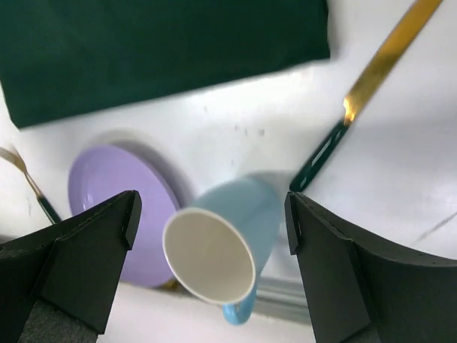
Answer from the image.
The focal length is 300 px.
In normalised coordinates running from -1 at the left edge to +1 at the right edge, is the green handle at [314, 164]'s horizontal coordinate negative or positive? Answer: positive
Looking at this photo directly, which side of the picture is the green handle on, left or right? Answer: right
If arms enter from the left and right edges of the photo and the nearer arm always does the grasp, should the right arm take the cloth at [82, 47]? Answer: no
